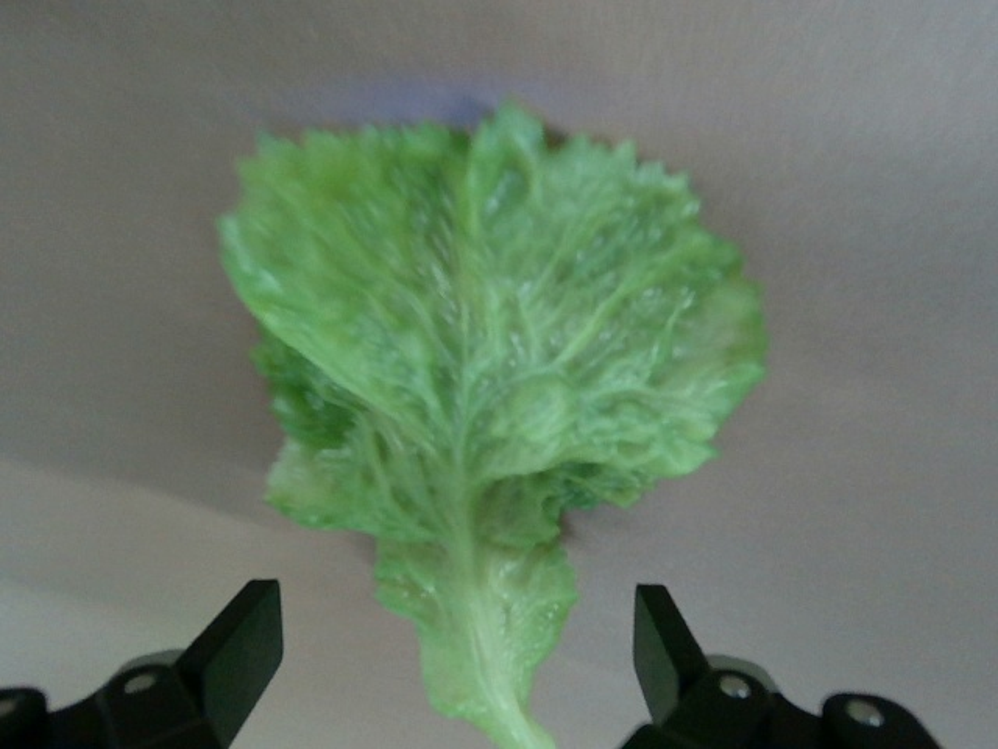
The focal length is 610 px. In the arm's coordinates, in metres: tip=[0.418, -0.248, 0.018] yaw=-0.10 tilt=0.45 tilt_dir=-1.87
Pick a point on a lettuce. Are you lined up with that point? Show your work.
Lettuce: pixel (515, 336)
Where the gripper would land: (463, 596)
Offset right in the picture ≈ 0.013 m
Offset up in the picture ≈ 0.077 m
Picture right, in the arm's axes = (cos(yaw), sin(yaw)) = (cos(-0.10), sin(-0.10)) = (0.995, -0.100)
Picture up, in the arm's axes = (-sin(yaw), cos(yaw)) = (0.100, 0.995)
Move = offset right × picture right + offset up × picture up = 0.013 × (0.995, -0.100) + 0.077 × (0.100, 0.995) = (0.021, 0.075) m
Goal = tip + move = (0.418, -0.248) + (0.021, 0.075) = (0.439, -0.173) m
Distance to move = √(0.021² + 0.075²) = 0.078 m
Lined up (within 0.02 m)? 0.078 ≥ 0.02, so no
